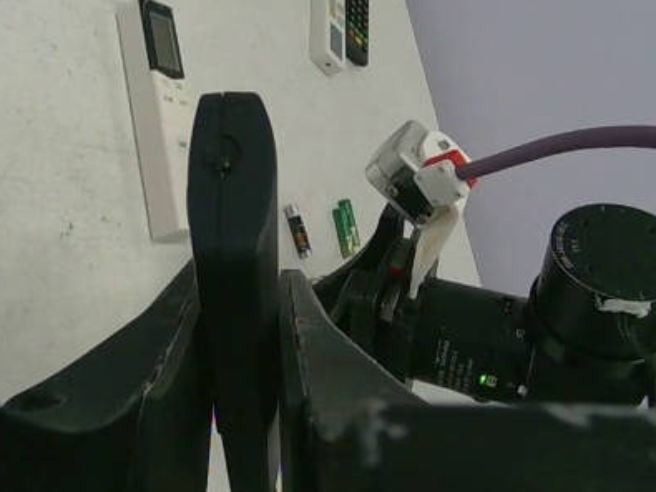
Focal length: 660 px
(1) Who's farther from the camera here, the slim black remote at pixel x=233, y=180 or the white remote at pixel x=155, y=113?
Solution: the white remote
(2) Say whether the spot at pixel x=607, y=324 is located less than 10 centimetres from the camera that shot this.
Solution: no
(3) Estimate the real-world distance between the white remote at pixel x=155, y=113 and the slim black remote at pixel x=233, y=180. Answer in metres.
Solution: around 0.302 metres
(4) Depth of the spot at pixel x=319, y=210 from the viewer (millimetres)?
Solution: around 560 millimetres
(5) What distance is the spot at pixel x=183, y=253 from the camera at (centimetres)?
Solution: around 40.0 centimetres
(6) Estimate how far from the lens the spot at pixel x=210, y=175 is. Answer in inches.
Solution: around 3.9 inches
